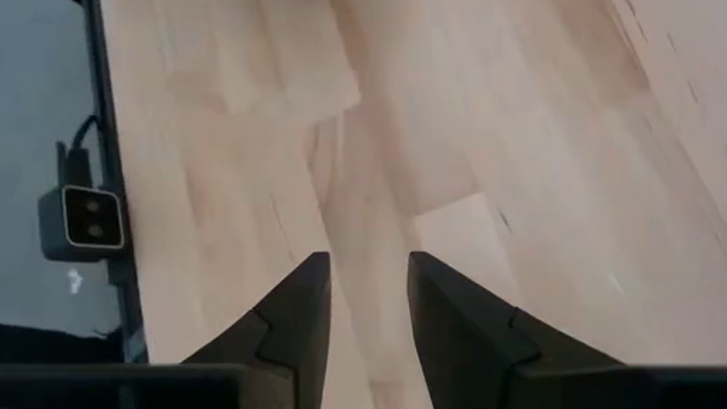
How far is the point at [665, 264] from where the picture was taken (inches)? Approximately 8.6 inches.
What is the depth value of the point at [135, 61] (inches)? Approximately 13.9 inches.
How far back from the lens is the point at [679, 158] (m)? Approximately 0.225 metres.
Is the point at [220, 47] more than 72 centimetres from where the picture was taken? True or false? False.
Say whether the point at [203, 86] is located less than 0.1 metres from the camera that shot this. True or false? False.
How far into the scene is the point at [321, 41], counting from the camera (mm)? Approximately 300 millimetres.
